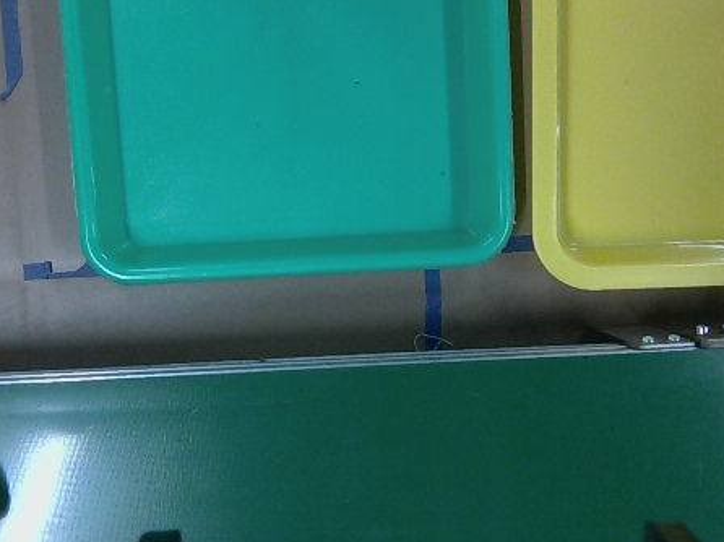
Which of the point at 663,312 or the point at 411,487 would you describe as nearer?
the point at 411,487

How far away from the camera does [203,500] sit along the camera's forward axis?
404 millimetres

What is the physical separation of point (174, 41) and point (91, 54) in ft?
0.16

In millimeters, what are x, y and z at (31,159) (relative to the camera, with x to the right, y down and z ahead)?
(-198, -67, 449)

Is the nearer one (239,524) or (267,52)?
(239,524)

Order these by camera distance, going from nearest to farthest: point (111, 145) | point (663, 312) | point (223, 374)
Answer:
point (223, 374), point (111, 145), point (663, 312)

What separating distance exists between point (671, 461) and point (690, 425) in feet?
0.07

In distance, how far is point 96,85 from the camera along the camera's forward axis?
17.02 inches

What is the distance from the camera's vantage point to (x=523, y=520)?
1.353 ft

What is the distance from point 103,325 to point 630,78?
0.35m

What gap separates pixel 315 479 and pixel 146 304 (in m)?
0.15

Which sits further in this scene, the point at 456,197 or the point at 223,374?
the point at 456,197

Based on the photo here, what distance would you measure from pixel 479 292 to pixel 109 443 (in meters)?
0.23

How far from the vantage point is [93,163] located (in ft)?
1.41

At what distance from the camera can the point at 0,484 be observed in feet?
1.31

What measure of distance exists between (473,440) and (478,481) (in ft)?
0.07

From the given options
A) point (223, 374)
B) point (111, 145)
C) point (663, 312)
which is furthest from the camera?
point (663, 312)

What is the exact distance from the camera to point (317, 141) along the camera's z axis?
1.488ft

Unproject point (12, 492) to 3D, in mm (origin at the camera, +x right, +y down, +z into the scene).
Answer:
(-187, 118, 401)

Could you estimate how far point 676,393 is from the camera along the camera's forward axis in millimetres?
409

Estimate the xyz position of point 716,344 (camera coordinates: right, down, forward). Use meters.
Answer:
(0.190, 0.040, 0.407)

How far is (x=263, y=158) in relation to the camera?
45.3 cm

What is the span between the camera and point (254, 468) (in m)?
0.40
